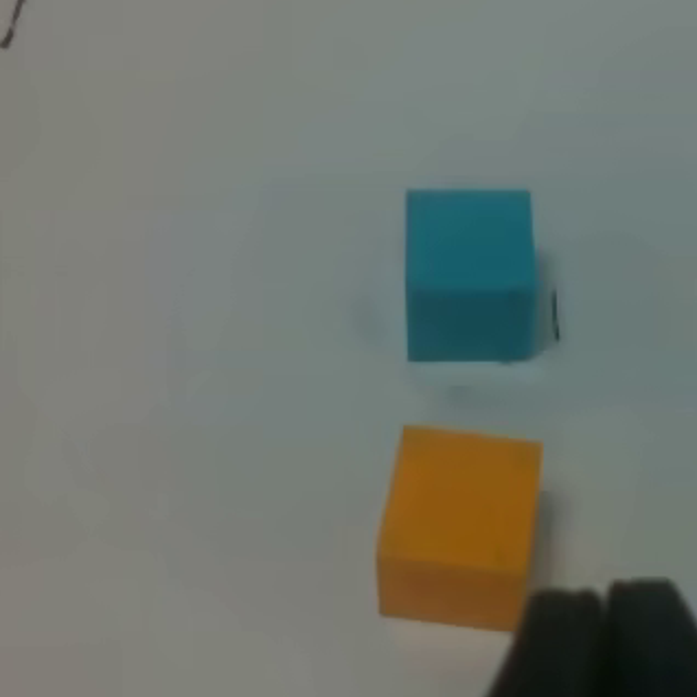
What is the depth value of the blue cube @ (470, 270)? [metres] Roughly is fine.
Depth: 0.41 metres.
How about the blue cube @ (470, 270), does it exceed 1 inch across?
yes
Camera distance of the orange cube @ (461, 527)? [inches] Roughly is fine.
14 inches from the camera.
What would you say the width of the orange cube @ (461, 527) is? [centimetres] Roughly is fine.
My estimate is 4 centimetres.
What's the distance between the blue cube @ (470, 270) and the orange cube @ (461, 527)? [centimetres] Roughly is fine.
Somewhere around 9 centimetres.
